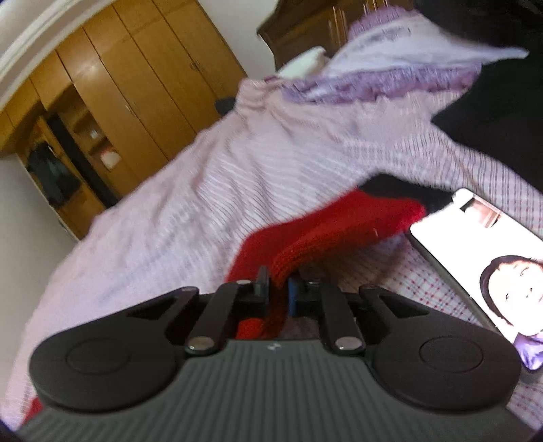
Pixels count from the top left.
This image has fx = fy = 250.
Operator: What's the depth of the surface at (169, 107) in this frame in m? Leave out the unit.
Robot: 2.2
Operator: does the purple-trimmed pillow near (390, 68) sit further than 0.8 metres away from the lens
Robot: No
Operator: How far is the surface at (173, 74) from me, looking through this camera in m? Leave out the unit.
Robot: 2.1
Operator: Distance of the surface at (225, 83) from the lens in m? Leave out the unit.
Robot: 2.3
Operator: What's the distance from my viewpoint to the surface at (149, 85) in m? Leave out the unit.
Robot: 2.0
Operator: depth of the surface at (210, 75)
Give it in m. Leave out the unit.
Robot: 2.2
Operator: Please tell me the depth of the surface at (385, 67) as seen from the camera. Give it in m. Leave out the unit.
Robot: 0.4
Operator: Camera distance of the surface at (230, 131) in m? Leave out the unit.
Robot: 0.8
